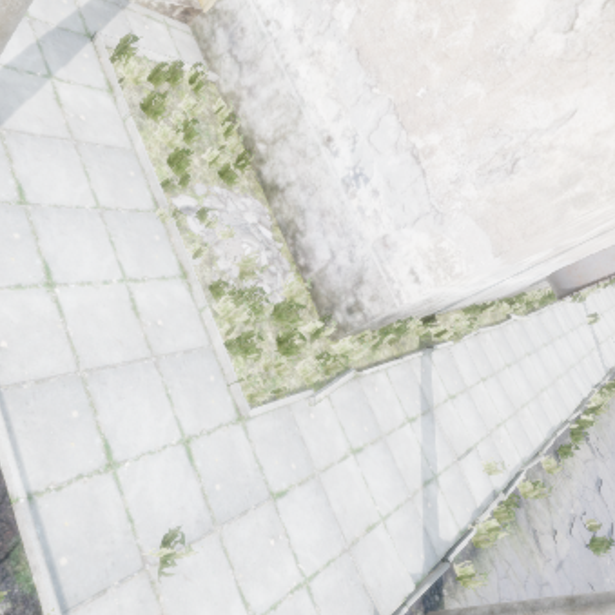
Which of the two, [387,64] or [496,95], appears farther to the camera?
[387,64]

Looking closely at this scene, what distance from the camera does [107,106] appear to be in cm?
788

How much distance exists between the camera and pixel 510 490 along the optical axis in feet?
39.3

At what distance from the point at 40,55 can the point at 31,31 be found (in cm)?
39

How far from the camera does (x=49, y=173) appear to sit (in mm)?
6532

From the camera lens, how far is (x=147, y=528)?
558cm

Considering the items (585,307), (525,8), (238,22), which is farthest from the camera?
(585,307)

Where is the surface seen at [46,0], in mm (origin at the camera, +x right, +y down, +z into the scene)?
(-3751, -4387, 7834)

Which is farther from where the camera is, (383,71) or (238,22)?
(238,22)

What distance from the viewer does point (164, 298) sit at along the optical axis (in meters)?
7.11

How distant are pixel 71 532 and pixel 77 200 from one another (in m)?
3.77

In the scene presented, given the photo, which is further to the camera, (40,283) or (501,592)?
(501,592)

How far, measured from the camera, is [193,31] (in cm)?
1066

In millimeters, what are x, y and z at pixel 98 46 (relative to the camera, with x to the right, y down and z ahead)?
(-3095, -3851, 8177)

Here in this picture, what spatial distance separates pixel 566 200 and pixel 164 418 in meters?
5.56

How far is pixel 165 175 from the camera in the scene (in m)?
8.21

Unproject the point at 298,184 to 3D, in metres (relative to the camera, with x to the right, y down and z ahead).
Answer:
(-0.20, -2.06, 9.69)

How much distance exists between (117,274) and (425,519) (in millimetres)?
6173

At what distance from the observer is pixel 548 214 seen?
305 inches

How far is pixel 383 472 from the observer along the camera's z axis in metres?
9.15

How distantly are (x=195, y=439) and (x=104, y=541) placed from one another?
160 cm

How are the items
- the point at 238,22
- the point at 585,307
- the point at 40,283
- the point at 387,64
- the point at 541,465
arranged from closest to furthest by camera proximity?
1. the point at 40,283
2. the point at 387,64
3. the point at 238,22
4. the point at 541,465
5. the point at 585,307

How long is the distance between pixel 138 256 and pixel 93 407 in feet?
7.12
